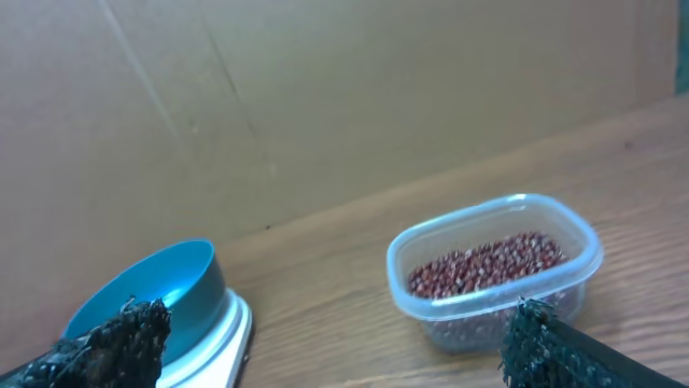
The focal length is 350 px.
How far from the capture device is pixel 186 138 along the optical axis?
23.90 inches

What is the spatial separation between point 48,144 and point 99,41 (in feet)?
0.723

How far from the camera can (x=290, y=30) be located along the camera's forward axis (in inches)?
20.95

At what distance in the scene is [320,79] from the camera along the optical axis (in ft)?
1.836

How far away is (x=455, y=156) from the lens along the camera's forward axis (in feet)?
1.983

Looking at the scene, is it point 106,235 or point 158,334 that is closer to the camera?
point 158,334

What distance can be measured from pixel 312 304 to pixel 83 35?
548 millimetres

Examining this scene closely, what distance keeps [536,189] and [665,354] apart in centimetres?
25.4

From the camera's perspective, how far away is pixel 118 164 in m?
0.631

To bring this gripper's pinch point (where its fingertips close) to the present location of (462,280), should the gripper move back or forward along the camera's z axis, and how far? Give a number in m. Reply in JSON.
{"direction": "forward", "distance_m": 0.202}

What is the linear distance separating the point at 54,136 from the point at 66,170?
65mm

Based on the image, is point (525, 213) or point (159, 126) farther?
point (159, 126)

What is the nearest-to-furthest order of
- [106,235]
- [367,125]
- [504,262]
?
[504,262], [367,125], [106,235]

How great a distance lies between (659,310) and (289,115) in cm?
50.9

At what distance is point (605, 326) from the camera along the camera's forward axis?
26.5cm

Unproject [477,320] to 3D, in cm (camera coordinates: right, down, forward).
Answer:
(10.1, 9.6, 26.0)

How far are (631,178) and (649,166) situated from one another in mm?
31

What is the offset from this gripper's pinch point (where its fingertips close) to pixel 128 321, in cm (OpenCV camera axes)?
(-4.8, -0.6, -1.7)

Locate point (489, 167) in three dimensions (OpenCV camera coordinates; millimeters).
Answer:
(236, -39, 558)

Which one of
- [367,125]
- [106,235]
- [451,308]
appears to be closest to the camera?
[451,308]

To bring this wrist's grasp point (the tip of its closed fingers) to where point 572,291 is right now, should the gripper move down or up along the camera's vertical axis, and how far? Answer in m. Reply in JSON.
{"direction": "down", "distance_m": 0.036}

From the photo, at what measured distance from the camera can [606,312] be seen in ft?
0.899

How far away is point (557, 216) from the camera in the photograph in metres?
0.290

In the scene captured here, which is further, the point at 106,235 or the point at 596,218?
the point at 106,235

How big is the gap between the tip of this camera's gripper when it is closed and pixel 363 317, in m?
0.292

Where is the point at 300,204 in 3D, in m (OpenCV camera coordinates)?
(-0.076, 0.022, 0.652)

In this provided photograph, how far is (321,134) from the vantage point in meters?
0.596
